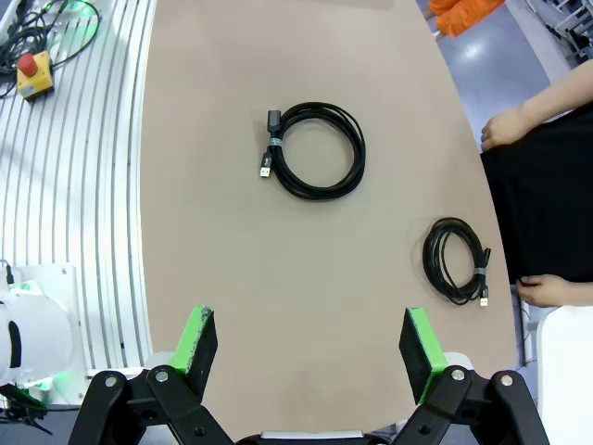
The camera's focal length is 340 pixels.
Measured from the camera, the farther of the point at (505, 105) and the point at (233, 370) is the point at (505, 105).
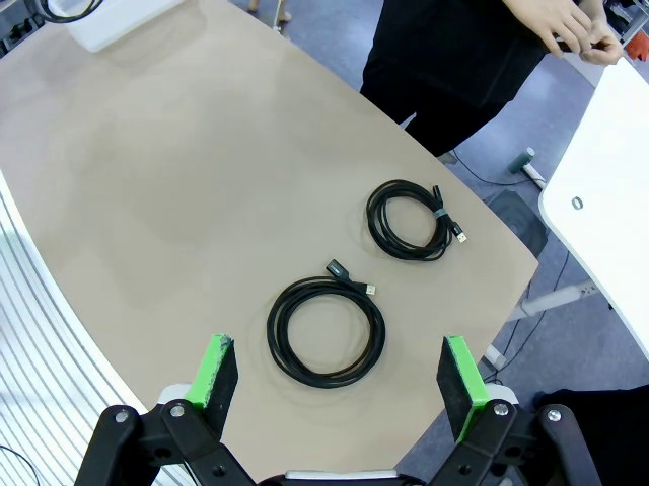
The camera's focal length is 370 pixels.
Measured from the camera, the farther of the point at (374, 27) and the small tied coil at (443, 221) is the point at (374, 27).
